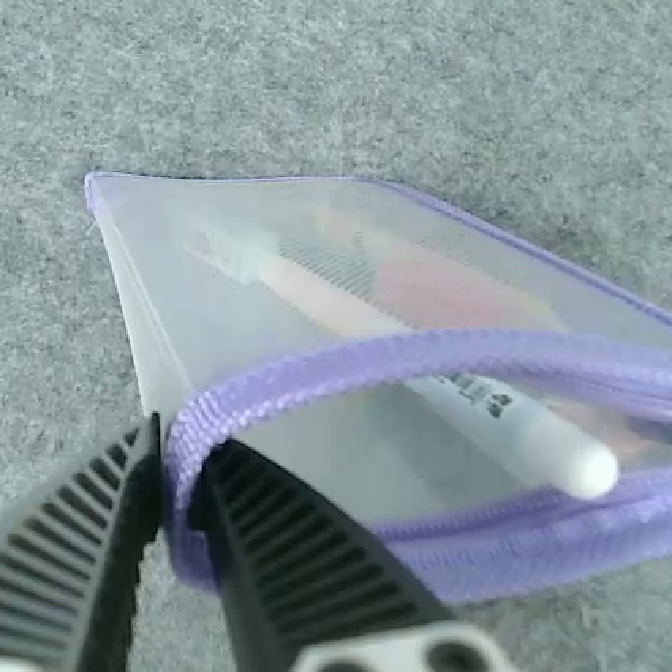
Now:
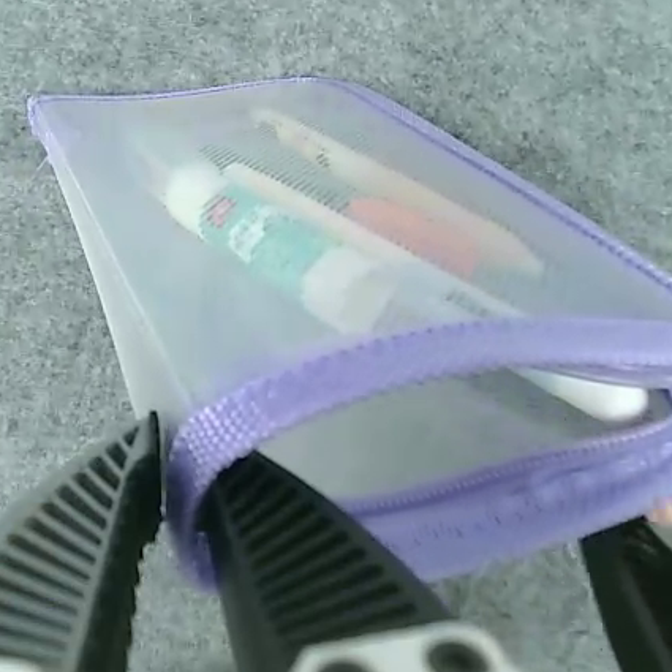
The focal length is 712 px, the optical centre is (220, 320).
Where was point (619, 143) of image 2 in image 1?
[653, 233]
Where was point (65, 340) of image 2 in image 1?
[116, 369]
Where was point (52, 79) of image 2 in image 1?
[129, 125]
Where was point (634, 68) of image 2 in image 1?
[671, 166]
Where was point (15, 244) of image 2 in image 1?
[78, 273]
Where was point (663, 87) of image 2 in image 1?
out of view
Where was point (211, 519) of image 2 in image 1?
on the gripper
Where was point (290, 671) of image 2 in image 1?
on the gripper
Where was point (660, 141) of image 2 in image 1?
out of view
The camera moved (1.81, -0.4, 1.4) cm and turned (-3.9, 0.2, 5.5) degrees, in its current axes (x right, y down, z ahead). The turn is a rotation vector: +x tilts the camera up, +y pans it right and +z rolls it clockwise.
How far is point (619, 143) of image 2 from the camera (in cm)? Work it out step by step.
Same point in image 1: (653, 233)
Lens distortion: small
With the camera's turn undone = (653, 233) rotated by (3.9, -0.2, -5.5) degrees = (642, 142)
Shift in x = 642 − 619 = 23 px
Pixels from centre = 642 − 220 = 422 px
Depth = (focal length × move right − pixels from centre × move ahead) / shift = (712 × 1.81 − 422 × 1.4) / 23 = (1288.72 − 590.8) / 23 = 697.92 / 23 = 30.3 cm
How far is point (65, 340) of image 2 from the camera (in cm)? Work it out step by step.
Same point in image 1: (116, 369)
Lens distortion: small
With the camera's turn undone = (116, 369) rotated by (3.9, -0.2, -5.5) degrees = (117, 330)
Shift in x = 117 − 65 = 52 px
Pixels from centre = 117 − 220 = -103 px
Depth = (focal length × move right − pixels from centre × move ahead) / shift = (712 × 1.81 − (-103) × 1.4) / 52 = (1288.72 − (-144.2)) / 52 = 1432.92 / 52 = 27.6 cm
